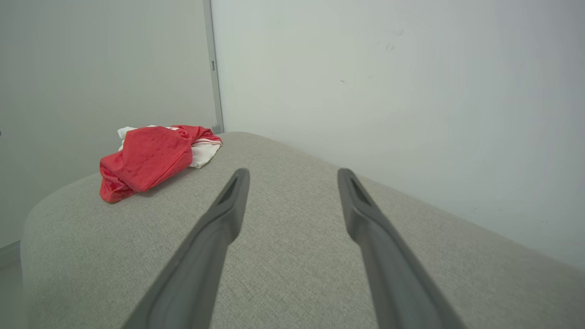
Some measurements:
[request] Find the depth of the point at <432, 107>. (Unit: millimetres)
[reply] 486 millimeters
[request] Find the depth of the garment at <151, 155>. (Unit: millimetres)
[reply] 392 millimeters
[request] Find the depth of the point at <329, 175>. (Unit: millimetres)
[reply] 470 millimeters
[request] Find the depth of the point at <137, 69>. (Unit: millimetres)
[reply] 748 millimeters
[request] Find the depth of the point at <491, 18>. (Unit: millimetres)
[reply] 377 millimeters
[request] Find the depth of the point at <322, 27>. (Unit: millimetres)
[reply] 593 millimeters
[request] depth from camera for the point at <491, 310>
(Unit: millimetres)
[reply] 227 millimeters
